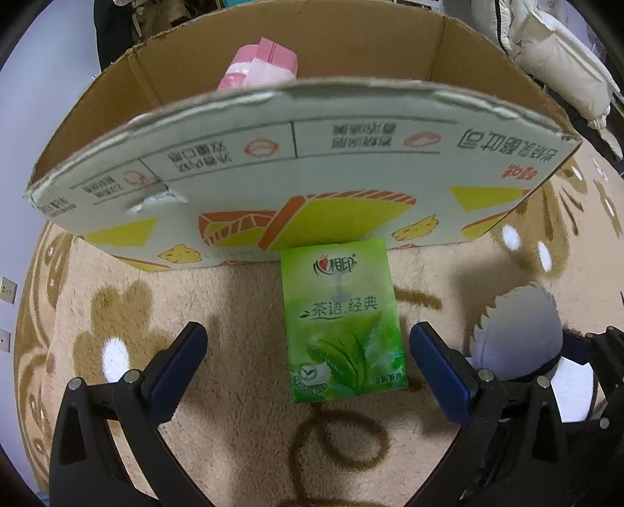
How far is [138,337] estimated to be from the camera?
0.127 meters

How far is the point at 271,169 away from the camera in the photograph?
0.210ft

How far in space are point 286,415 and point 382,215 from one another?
114 millimetres

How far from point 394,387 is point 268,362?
6.8 cm

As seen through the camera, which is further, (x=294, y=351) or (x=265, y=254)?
(x=265, y=254)

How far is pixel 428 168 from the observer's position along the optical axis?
67 mm

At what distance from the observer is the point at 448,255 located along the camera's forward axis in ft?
0.461

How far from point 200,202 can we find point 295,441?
128 millimetres

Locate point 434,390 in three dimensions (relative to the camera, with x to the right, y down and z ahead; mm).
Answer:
(52, 57, 78)

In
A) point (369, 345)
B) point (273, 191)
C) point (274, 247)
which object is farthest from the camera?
point (274, 247)

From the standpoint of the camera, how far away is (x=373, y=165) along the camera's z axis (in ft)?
0.216

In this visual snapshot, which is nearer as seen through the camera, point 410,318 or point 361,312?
point 361,312

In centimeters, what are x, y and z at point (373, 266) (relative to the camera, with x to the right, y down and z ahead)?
(3.0, 0.5, 11.0)

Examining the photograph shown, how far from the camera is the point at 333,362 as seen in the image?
9.5 centimetres

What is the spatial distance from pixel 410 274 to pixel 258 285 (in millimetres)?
92

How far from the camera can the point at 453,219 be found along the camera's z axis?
0.346ft

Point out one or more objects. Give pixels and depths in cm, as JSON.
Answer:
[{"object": "cardboard box", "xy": [296, 172], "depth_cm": 6.7}, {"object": "green tissue pack", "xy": [343, 322], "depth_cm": 10.1}]

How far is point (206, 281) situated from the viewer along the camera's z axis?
0.141 meters
